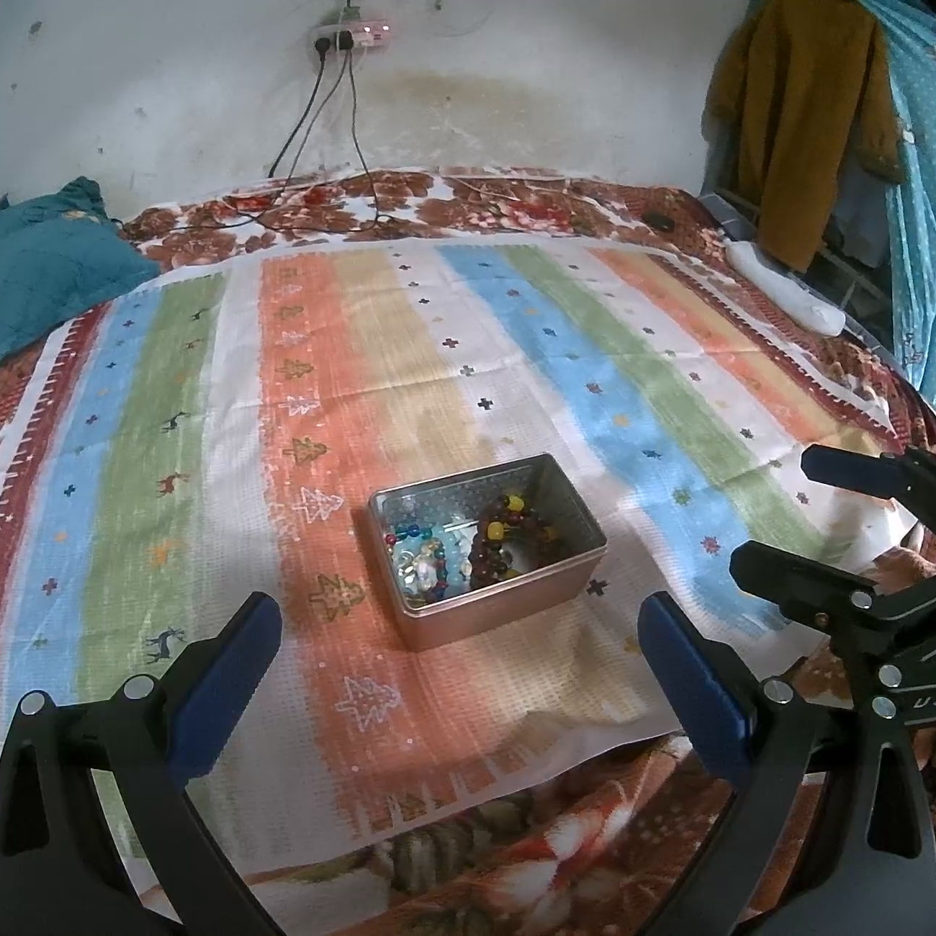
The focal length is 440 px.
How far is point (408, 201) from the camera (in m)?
0.845
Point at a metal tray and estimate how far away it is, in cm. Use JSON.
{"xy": [452, 502], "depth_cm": 32.5}
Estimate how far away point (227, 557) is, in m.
0.303
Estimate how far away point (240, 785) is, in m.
0.195
